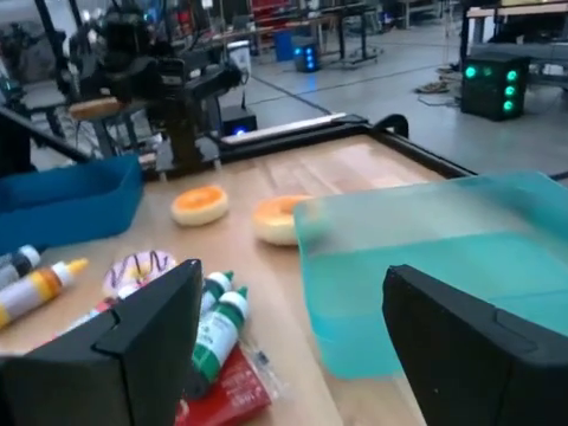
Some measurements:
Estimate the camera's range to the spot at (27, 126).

roughly 63.5 cm

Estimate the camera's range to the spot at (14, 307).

roughly 38.6 cm

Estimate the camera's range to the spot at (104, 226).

roughly 54.1 cm

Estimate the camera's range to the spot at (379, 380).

roughly 28.9 cm

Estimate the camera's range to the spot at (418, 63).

roughly 522.3 cm

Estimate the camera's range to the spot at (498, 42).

roughly 352.9 cm

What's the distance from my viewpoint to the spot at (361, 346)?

roughly 26.5 cm

